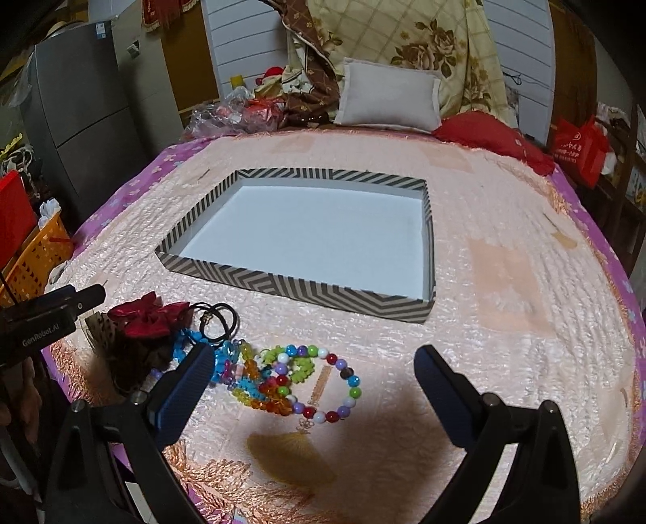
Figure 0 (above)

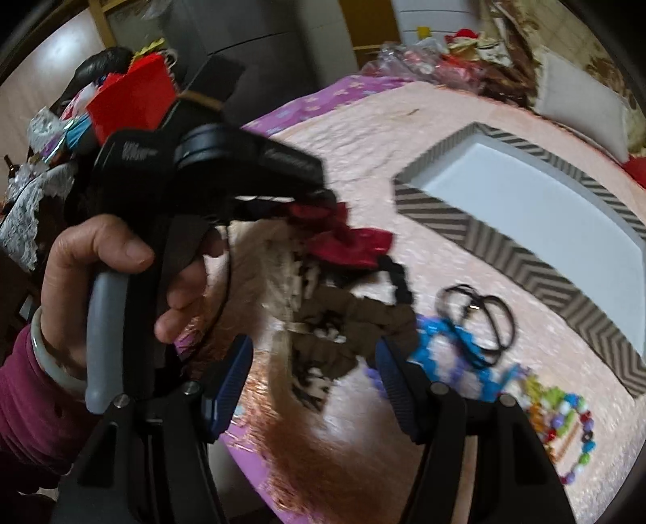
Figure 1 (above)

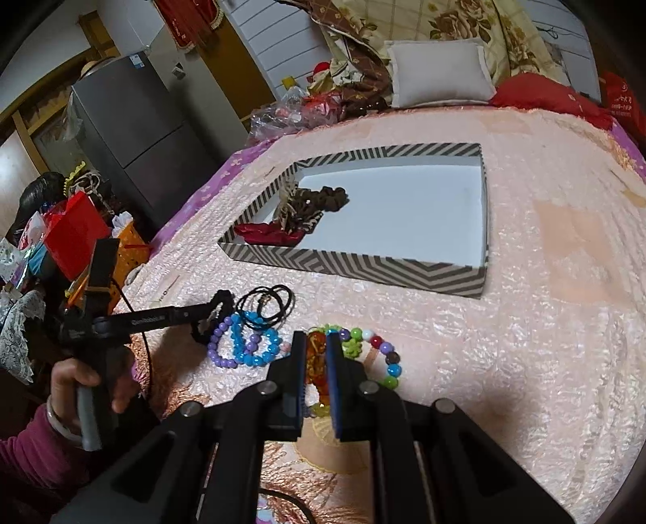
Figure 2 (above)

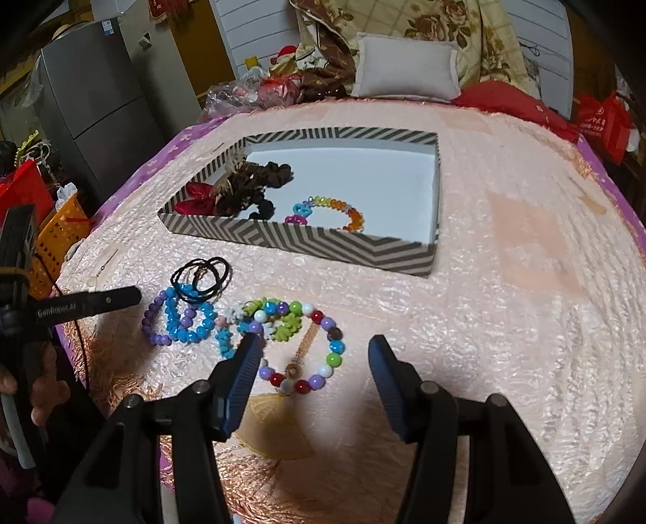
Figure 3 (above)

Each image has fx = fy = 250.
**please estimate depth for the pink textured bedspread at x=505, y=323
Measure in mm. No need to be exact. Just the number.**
139

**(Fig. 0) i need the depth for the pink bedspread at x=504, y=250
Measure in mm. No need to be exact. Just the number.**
261

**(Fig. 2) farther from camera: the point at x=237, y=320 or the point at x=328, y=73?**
point at x=328, y=73

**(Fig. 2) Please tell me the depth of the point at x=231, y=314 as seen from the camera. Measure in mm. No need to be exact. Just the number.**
275

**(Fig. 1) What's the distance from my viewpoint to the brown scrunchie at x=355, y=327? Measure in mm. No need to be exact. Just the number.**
144

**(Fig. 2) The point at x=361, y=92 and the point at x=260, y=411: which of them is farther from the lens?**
point at x=361, y=92

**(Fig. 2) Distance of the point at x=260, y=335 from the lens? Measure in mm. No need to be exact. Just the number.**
238

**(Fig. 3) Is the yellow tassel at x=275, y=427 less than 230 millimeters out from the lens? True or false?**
true

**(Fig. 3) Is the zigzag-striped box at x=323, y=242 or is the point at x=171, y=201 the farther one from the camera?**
point at x=171, y=201

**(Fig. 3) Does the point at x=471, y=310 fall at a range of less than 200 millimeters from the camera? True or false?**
true

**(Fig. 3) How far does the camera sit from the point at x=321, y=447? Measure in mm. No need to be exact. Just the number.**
121

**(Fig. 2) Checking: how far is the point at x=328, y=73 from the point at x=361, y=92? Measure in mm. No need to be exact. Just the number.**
239

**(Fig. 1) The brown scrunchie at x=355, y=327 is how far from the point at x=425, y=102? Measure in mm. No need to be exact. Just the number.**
551

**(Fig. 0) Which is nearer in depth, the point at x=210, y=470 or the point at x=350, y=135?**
point at x=210, y=470

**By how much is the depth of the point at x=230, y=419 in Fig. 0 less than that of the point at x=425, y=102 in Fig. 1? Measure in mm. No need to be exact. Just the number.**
241

